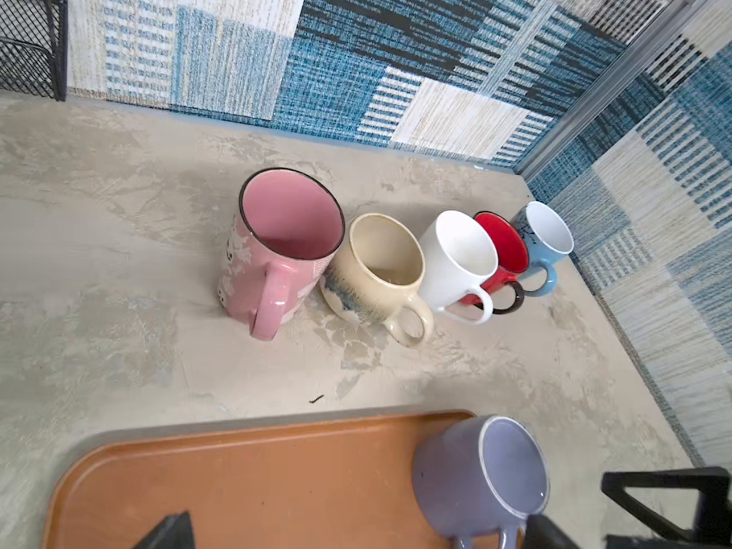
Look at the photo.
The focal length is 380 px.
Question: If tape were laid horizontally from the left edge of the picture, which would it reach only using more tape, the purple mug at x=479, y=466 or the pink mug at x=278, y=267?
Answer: The purple mug

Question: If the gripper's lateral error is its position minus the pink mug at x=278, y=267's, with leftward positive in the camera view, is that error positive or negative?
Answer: Negative

